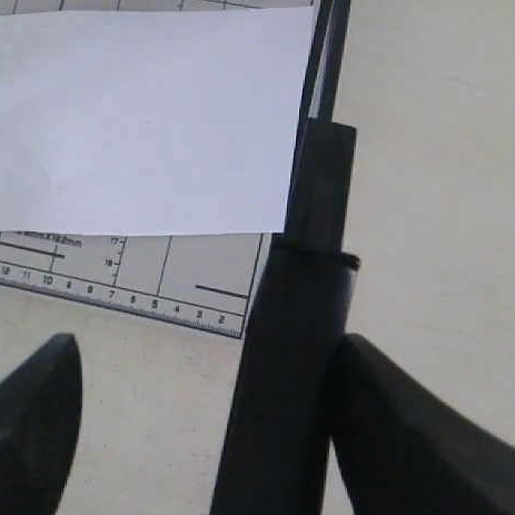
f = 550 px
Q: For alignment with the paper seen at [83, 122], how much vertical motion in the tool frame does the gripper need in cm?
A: 2.8 cm up
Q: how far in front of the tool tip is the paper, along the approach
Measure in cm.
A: 15.4 cm
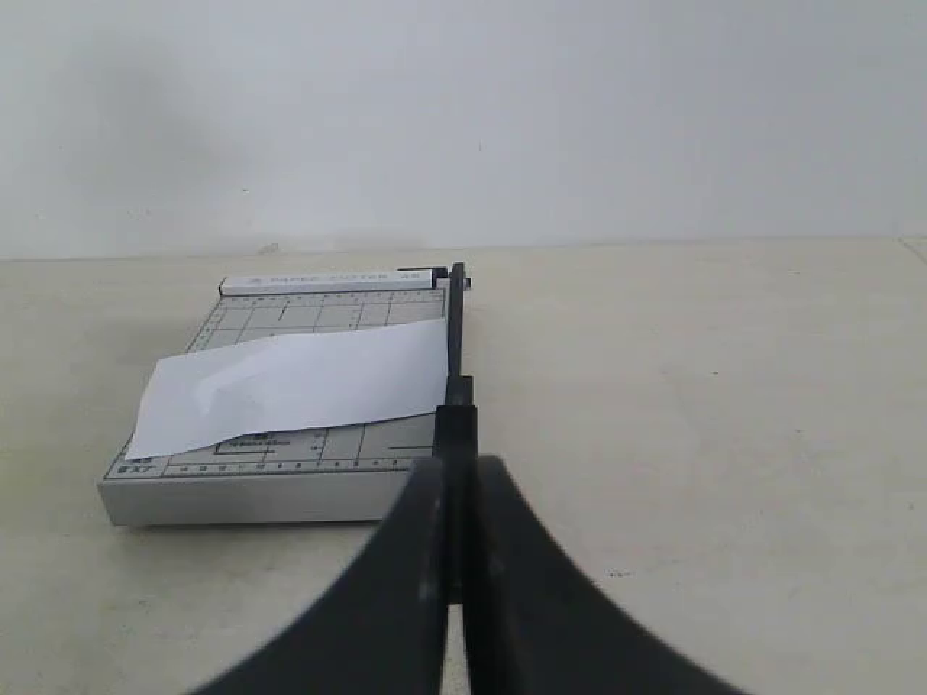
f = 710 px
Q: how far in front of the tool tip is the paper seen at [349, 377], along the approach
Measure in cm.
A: 29.8 cm
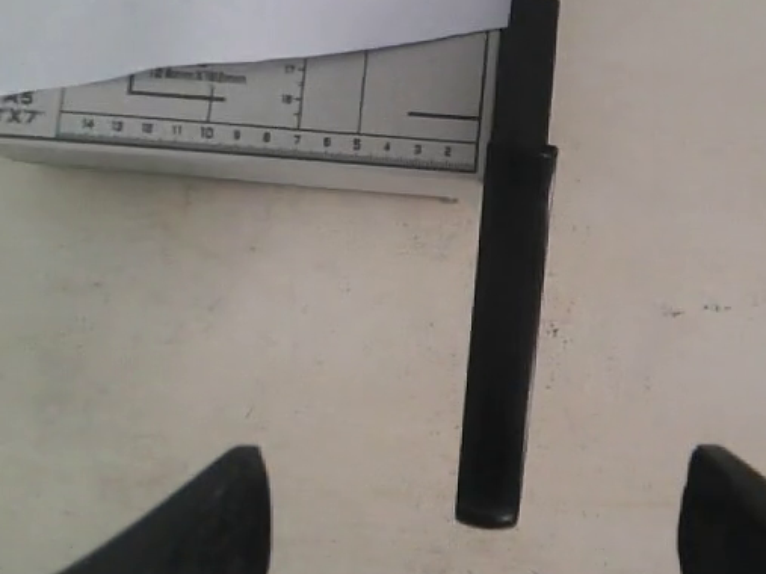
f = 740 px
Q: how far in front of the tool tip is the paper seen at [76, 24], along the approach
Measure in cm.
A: 17.1 cm
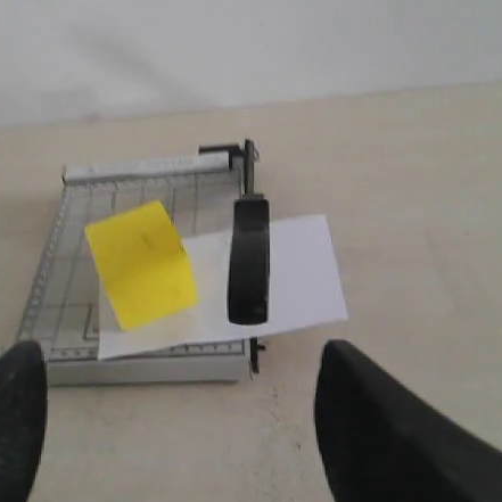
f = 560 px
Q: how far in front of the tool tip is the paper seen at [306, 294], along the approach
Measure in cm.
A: 27.9 cm
